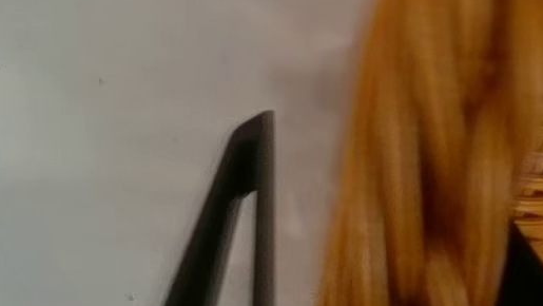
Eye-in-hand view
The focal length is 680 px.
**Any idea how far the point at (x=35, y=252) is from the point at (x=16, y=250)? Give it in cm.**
0.4 centimetres

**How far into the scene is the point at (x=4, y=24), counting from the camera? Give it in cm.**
12.7 centimetres

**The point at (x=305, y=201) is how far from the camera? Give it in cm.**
16.0 centimetres

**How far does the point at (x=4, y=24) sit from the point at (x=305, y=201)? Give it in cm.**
7.5 centimetres

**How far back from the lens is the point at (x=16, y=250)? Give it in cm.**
14.9 centimetres

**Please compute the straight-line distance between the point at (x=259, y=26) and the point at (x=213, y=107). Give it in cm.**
1.9 centimetres

